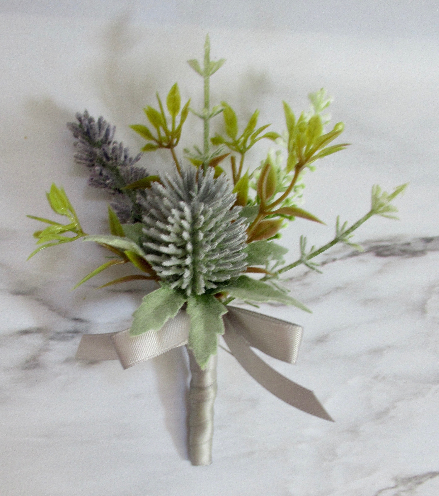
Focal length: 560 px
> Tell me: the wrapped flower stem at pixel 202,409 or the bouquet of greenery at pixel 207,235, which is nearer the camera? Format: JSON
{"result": "bouquet of greenery"}
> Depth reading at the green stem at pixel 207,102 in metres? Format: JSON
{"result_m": 0.187}
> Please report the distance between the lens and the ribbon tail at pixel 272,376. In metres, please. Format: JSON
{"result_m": 0.187}
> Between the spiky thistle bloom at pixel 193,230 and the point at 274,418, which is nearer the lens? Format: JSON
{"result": "spiky thistle bloom at pixel 193,230"}
